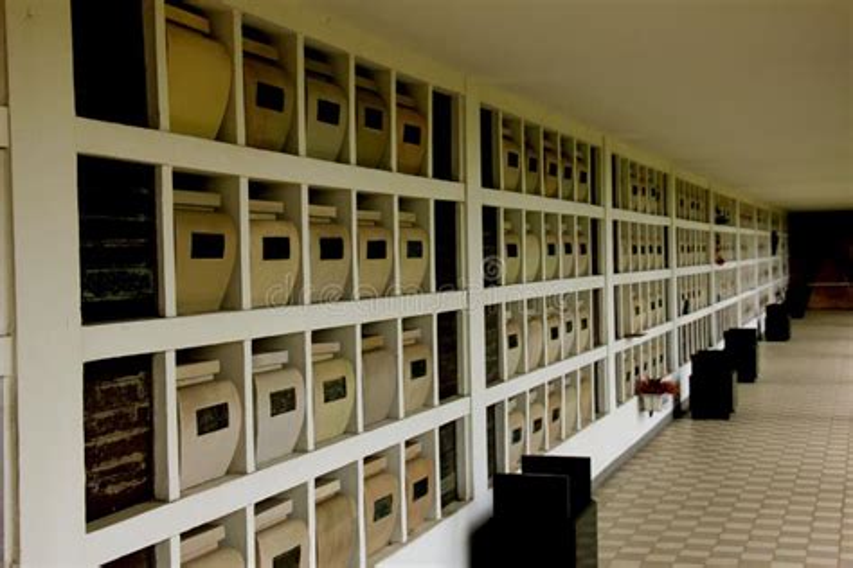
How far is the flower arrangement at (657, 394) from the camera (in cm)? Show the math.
Endpoints: (635, 393), (679, 393)
Physical span ≈ 21.2 cm
Apparent span = 679 − 635 = 44 px
Focal length ≈ 1040 px
Depth = focal length × physical span / apparent span = 1040 × 21.2 / 44 = 501.1 cm
